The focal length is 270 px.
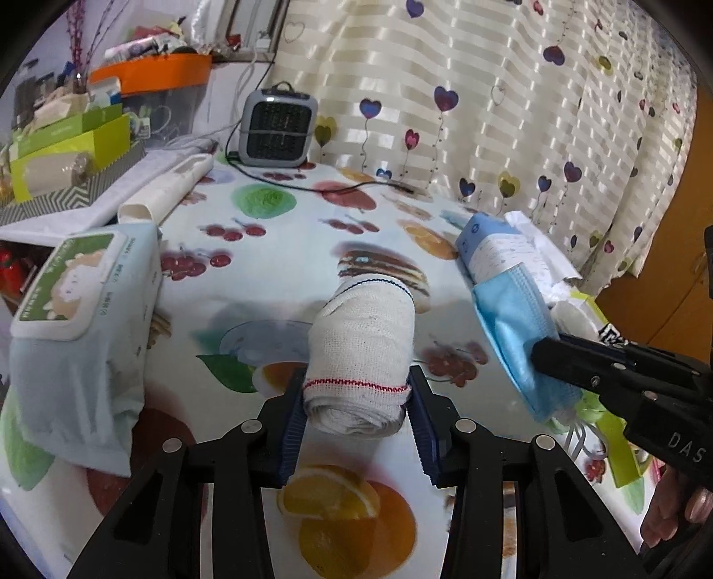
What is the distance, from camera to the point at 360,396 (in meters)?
0.093

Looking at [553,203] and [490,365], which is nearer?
[490,365]

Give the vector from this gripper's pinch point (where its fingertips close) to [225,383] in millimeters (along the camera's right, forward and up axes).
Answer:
(-80, 19, -15)

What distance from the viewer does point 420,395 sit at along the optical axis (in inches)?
3.72

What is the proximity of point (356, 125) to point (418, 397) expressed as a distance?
0.574m

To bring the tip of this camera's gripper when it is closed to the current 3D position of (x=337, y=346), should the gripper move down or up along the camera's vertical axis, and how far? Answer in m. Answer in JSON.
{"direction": "up", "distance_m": 0.018}

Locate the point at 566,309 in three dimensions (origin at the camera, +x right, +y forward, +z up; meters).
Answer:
(0.208, 0.214, -0.007)

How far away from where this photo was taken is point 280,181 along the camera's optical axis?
0.370m

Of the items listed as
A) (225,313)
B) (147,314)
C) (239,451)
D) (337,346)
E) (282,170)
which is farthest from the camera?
(282,170)

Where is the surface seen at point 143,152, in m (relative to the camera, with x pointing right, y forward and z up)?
(-0.426, 0.365, 0.300)

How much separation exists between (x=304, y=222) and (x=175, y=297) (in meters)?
0.167

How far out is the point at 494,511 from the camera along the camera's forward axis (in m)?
0.042

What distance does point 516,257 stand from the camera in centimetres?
24.9

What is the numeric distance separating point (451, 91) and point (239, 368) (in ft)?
2.263

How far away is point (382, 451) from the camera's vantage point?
0.146 metres

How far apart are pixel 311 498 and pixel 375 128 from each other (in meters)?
0.618

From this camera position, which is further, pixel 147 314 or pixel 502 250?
pixel 502 250

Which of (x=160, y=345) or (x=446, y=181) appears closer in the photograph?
(x=160, y=345)

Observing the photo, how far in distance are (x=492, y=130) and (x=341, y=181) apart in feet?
1.394

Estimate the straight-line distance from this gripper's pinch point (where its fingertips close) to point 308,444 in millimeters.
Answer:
53

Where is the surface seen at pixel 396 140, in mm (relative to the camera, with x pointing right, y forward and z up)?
(91, 530, 359)

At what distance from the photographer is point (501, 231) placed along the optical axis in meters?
0.283

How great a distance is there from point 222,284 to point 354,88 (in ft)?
1.637

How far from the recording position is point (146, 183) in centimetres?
30.7

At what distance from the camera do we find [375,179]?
0.478 m

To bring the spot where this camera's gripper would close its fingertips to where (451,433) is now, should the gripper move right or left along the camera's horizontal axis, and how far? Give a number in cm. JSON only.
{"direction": "right", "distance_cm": 3.0}

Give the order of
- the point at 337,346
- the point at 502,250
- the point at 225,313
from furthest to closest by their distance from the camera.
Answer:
the point at 502,250
the point at 225,313
the point at 337,346
